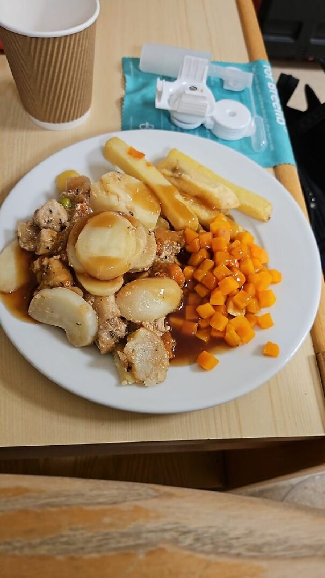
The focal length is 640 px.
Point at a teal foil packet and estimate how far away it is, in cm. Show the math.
Location: (262, 97)
Edge pixels: (125, 92), (284, 123)
Size in the image = sqrt((284 - 125)**2 + (123 - 92)**2) = 162 px
Physical size ~ 14.5 cm
Distance = focal length * physical size / size in the image = 640 * 14.5 / 162 = 57.3 cm
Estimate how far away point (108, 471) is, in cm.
58.8
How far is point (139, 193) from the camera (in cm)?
46.6
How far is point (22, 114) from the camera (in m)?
0.543
